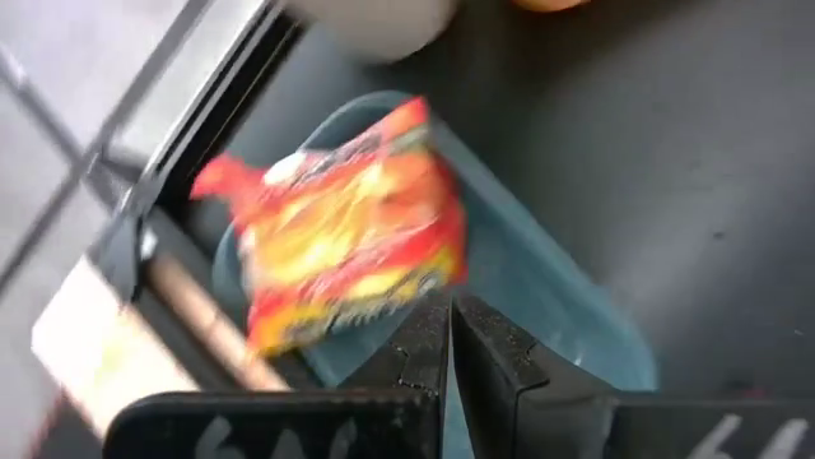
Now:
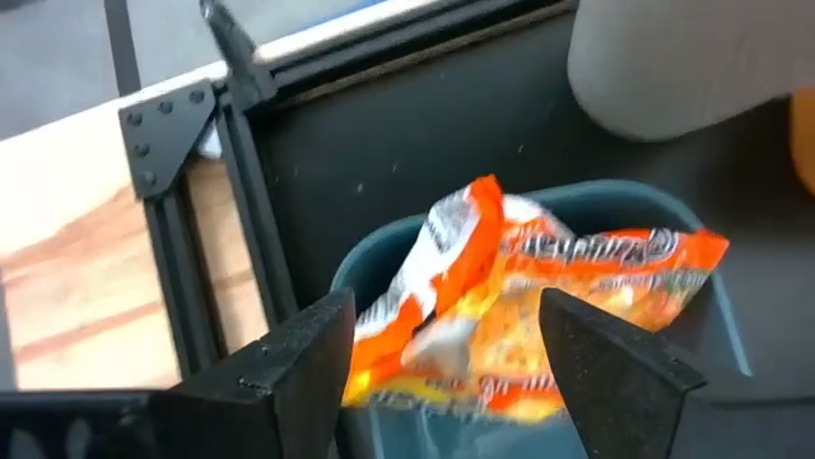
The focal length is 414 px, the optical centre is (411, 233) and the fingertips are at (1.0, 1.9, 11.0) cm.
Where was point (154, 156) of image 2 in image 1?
[116, 274]
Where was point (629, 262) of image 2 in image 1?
[371, 148]
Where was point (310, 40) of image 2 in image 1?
[171, 133]
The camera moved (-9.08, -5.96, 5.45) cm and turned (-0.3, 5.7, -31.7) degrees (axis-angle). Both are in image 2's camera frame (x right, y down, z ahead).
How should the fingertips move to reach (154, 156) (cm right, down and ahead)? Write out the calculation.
Same point in image 1: (116, 274)
Lens distortion: small
With the camera's turn undone = (116, 274) rotated by (0.3, -5.7, 31.7) degrees = (76, 89)
Parallax in x = 76 - 154 = -78 px
Pixels from centre = 76 - 411 = -335 px
Depth = (focal length · move right - pixels from centre · move ahead) / parallax = (414 · (-9.08) - (-335) · 5.45) / (-78) = (-3759.12 - (-1825.75)) / (-78) = -1933.37 / (-78) = 24.8 cm
Right of the camera ≈ -15.6 cm
Down from the camera ≈ -4.7 cm
Offset = (right, down, depth) - fingertips = (-15.6, -4.7, 24.8) - (1.0, 1.9, 11.0) = (-16.6, -6.6, 13.8) cm
Would the fingertips close on that exact spot? no
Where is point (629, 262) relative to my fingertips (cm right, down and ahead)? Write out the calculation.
Same point in image 1: (371, 148)
Lens distortion: small
With the camera's turn undone = (371, 148) rotated by (0.3, -5.7, 31.7) degrees = (383, 126)
Parallax in x = 383 - 629 = -246 px
Pixels from centre = 383 - 411 = -28 px
Depth = (focal length · move right - pixels from centre · move ahead) / parallax = (414 · (-9.08) - (-28) · 5.45) / (-246) = (-3759.12 - (-152.6)) / (-246) = -3606.52 / (-246) = 14.7 cm
Right of the camera = (x - centre x) · depth / focal length = (629 - 411) · 14.7 / 414 = 7.7 cm
Down from the camera = (y - centre y) · depth / focal length = (262 - 233) · 14.7 / 414 = 1.0 cm
Offset = (right, down, depth) - fingertips = (7.7, 1.0, 14.7) - (1.0, 1.9, 11.0) = (6.7, -0.9, 3.7) cm
Would the fingertips close on that exact spot? no
